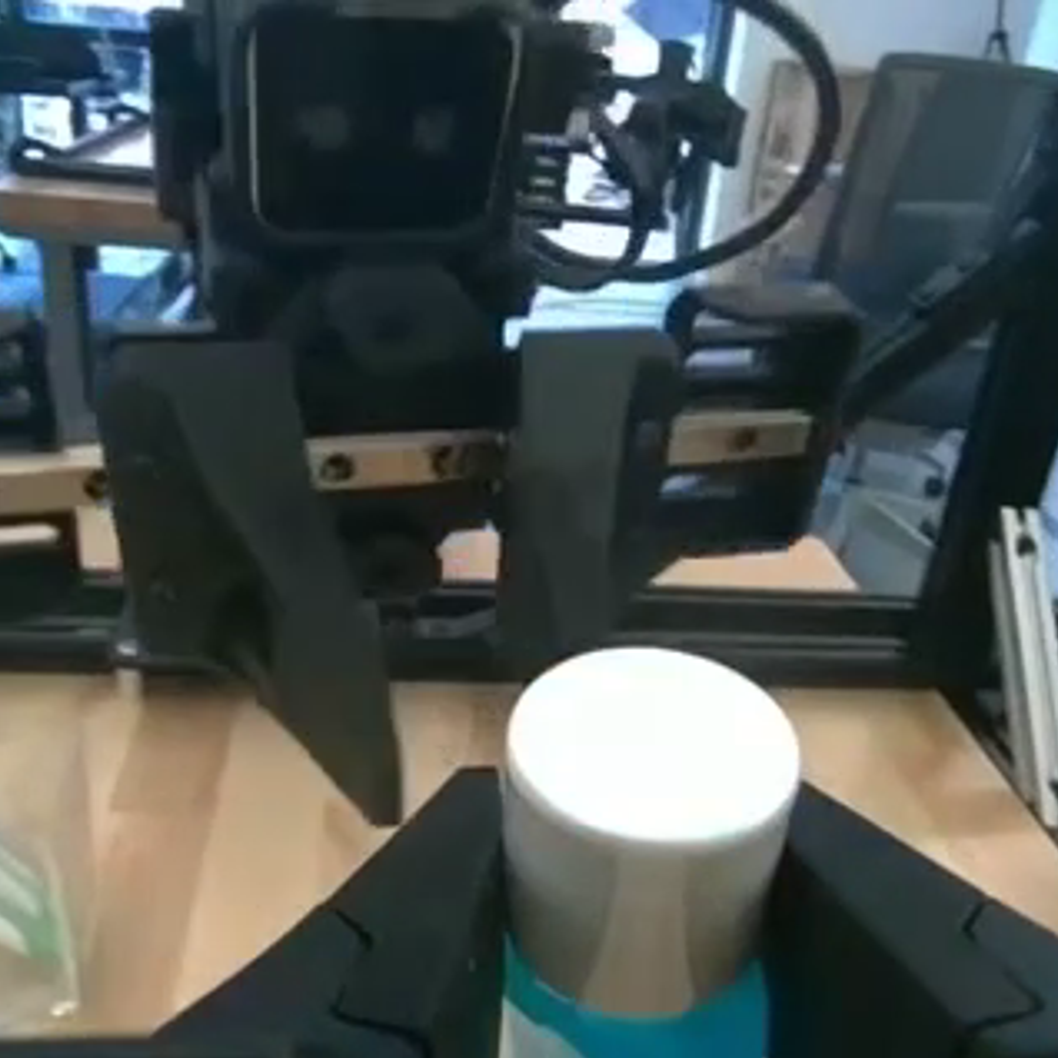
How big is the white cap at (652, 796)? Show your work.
True size ~ 2.9 cm
Edges: (652, 650), (652, 1013)
Size in pixels = 1013 - 650 = 363 px
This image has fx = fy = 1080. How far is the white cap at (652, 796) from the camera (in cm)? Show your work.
Depth = focal length * true size / size in pixels = 1080 * 2.9 / 363 = 8.6 cm
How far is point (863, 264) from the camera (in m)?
2.572
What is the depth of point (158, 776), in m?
0.458
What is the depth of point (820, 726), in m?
0.538
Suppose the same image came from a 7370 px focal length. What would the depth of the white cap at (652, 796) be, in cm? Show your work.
Depth = focal length * true size / size in pixels = 7370 * 2.9 / 363 = 58.9 cm
